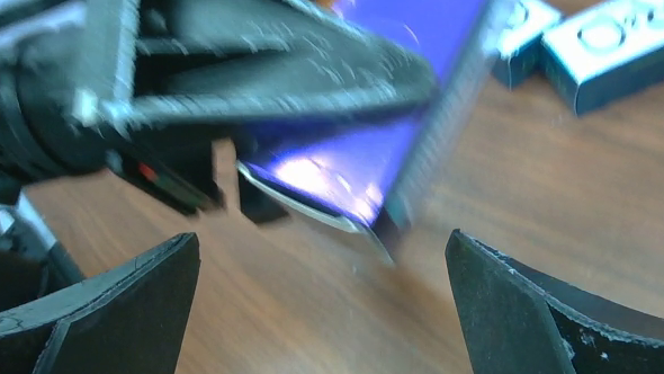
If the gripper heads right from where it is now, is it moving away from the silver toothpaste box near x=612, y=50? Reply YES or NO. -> NO.
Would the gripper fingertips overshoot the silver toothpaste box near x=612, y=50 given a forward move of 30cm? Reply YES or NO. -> YES.
